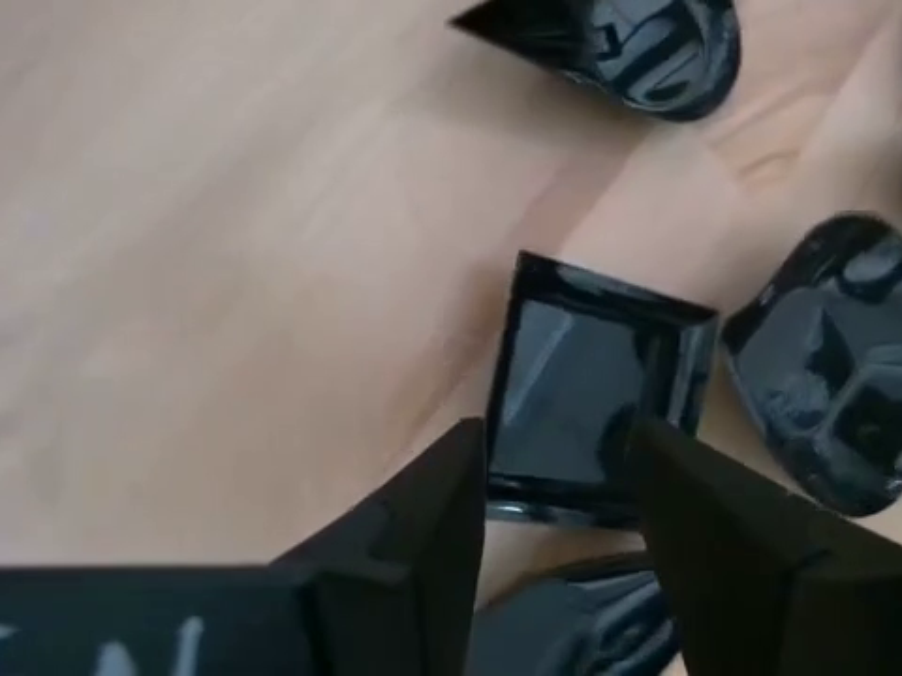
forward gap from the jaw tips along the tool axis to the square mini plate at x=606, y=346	53 millimeters
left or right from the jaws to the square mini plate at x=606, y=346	right
